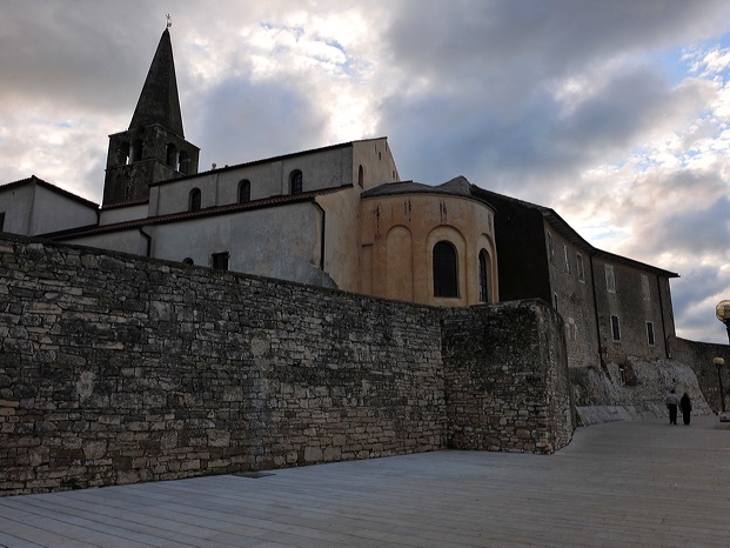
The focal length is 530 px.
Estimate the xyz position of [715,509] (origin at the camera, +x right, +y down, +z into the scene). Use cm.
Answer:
(454, 305, 695)

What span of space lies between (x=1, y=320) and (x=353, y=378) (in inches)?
286

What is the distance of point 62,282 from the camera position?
8537mm

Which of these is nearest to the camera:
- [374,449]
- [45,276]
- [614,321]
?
[45,276]

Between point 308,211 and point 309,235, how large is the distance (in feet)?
3.11

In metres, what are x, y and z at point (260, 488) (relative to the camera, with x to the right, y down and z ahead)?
(-1.65, 3.39, 8.31)

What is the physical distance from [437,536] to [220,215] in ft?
56.8

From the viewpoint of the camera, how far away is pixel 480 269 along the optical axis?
23.2 meters

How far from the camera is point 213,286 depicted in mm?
10399

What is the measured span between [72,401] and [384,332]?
7479 mm

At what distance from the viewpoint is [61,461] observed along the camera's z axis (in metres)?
8.06

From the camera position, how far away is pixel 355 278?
22028mm

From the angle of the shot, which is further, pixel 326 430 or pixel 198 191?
pixel 198 191

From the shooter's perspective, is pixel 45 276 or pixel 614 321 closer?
pixel 45 276

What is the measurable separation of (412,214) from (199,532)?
59.1 feet

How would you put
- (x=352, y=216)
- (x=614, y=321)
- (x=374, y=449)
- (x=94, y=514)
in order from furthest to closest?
(x=614, y=321), (x=352, y=216), (x=374, y=449), (x=94, y=514)

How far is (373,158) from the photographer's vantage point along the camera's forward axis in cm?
2594

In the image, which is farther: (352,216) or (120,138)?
(120,138)

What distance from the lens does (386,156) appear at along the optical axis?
2742 centimetres

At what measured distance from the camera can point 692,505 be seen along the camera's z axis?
727 cm

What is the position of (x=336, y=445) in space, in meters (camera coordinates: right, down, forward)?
(-0.64, 3.87, 11.95)

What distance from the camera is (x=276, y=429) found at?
35.5 ft

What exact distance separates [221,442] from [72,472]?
259 centimetres
